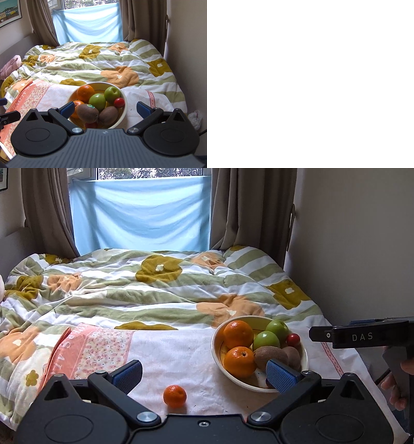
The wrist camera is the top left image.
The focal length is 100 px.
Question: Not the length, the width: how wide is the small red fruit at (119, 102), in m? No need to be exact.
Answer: 0.03 m

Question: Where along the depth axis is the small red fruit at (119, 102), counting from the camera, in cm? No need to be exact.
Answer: 28 cm

